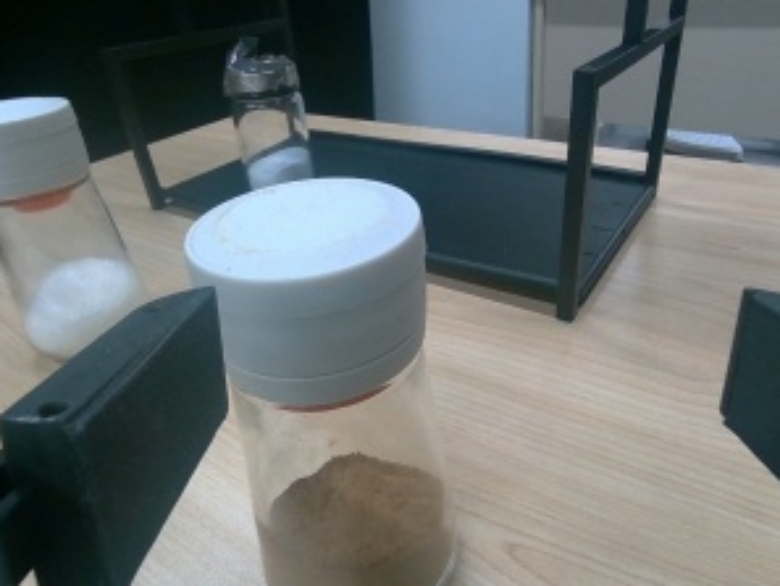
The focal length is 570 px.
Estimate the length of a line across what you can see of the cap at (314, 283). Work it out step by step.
Actual size ≈ 5.9 cm
Edges: (291, 182), (341, 400)
Size in the image = sqrt((341 - 291)^2 + (400 - 182)^2) = 224 px
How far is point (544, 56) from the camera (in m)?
1.823
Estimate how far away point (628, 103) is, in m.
1.747
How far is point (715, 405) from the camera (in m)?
0.300
